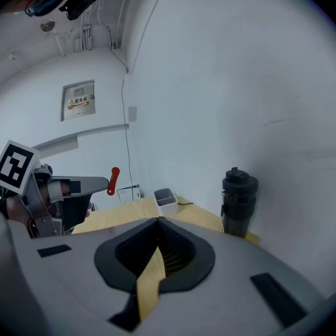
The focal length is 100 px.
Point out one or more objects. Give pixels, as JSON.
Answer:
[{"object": "box", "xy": [164, 199]}]

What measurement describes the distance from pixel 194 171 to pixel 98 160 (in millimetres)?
1119

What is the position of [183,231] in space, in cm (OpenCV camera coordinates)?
(1.4, 5.3, 7.4)

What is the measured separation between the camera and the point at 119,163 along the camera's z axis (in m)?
1.132

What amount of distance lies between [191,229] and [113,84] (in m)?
1.650

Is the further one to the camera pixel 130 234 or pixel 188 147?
pixel 188 147

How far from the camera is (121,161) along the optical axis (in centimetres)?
114.0

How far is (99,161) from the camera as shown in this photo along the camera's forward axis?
40.70 inches

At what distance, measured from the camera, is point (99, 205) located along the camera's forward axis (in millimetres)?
1054

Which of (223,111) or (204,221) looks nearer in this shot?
(223,111)

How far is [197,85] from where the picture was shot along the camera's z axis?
29.5 centimetres

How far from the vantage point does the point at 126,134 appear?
1.144 metres

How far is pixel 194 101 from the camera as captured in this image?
1.089 ft

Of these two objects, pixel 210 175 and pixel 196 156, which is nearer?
pixel 210 175

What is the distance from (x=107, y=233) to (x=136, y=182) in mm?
1242

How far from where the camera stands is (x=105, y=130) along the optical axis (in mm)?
1025

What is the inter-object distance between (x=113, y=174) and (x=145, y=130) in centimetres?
79.2

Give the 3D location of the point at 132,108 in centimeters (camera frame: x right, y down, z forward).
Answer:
(-40.2, -70.3, 102.2)
